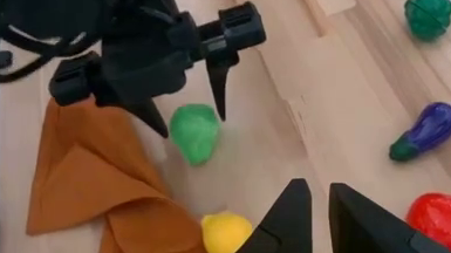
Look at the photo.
Q1. Does the yellow lemon lie to the left of the claw here?
A1. Yes

Q2. Left or right: which way does the yellow lemon travel to reach the red ball in this shot?
A2. Right

Q3. To reach the red ball, does the gripper need to move down or up in the image?
A3. Down

